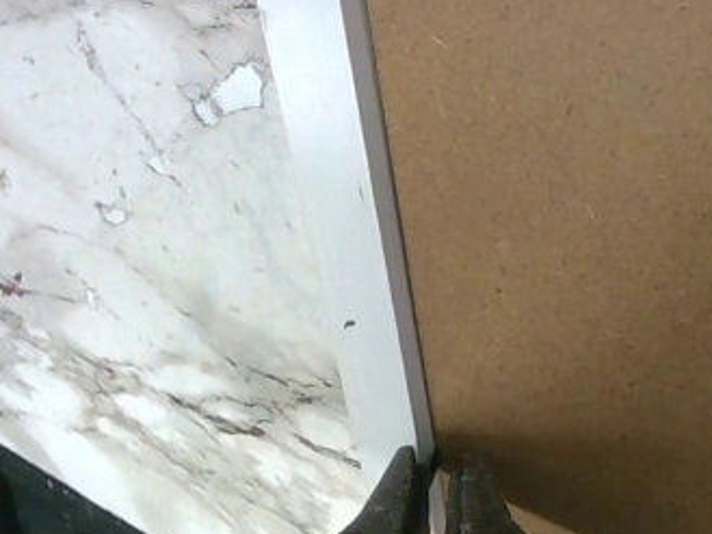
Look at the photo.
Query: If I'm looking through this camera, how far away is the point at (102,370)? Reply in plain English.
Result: I'd say 0.232 m.
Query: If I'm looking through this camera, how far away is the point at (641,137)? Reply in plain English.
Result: I'd say 0.110 m.
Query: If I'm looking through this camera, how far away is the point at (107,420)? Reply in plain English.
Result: I'd say 0.242 m.
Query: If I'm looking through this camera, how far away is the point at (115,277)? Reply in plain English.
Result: I'd say 0.208 m.
